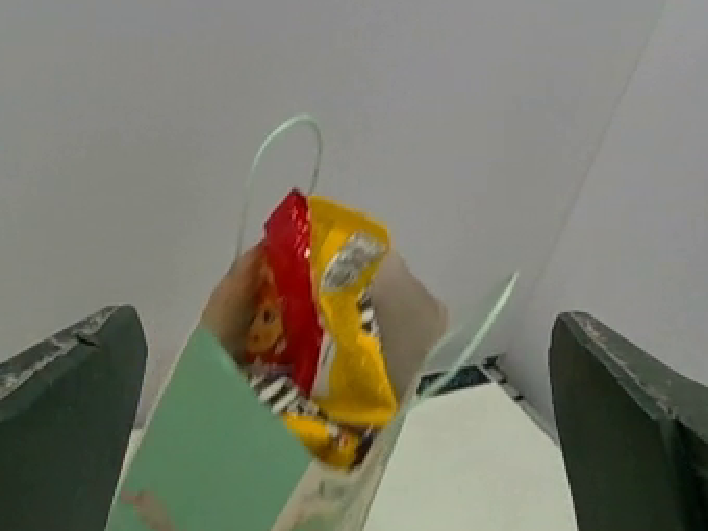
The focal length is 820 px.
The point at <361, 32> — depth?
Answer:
approximately 65.4cm
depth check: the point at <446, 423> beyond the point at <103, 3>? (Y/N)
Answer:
Y
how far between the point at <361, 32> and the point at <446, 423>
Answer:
approximately 43.3cm
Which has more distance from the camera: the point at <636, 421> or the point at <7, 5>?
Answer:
the point at <7, 5>
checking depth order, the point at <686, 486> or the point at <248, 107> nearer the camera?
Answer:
the point at <686, 486>
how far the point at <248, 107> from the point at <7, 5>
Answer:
approximately 19.3cm
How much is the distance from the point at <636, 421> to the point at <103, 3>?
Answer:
approximately 51.7cm
